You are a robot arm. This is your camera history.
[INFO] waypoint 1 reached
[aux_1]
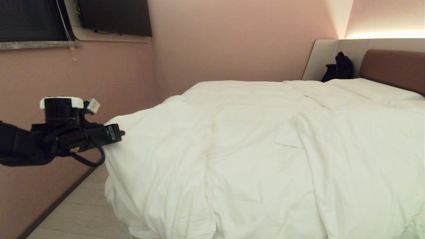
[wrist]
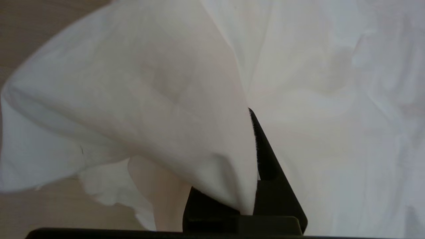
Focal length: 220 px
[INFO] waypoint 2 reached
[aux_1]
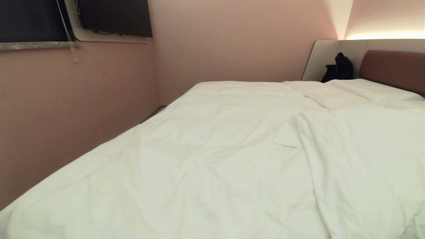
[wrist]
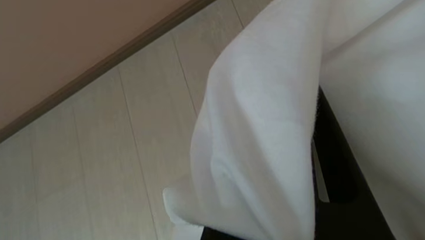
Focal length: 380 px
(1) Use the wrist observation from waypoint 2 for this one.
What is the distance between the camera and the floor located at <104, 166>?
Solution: 1082 millimetres.
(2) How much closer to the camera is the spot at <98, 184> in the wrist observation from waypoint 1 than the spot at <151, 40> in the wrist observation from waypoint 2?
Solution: 810 millimetres.
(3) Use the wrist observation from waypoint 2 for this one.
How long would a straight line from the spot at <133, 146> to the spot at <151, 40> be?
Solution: 296 millimetres.
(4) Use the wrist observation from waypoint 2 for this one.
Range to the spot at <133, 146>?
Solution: 1044 millimetres.
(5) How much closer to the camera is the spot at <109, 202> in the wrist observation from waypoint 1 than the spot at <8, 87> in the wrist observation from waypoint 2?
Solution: 804 millimetres.
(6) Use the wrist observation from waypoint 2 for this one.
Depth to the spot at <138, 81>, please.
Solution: 1078 millimetres.
